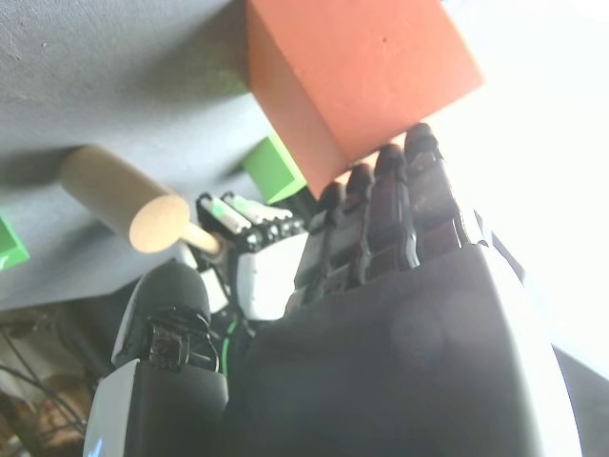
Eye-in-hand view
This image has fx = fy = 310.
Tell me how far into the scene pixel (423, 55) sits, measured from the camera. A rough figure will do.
Approximately 172 mm

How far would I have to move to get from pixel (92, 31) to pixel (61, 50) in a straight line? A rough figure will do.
Approximately 15 mm

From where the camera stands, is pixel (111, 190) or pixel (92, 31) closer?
Pixel (92, 31)

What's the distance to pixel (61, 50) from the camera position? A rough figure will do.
Approximately 129 mm

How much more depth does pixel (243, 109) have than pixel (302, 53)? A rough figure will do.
Approximately 109 mm

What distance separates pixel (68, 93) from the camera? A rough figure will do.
Approximately 151 mm

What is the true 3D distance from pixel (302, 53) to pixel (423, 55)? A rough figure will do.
Approximately 67 mm

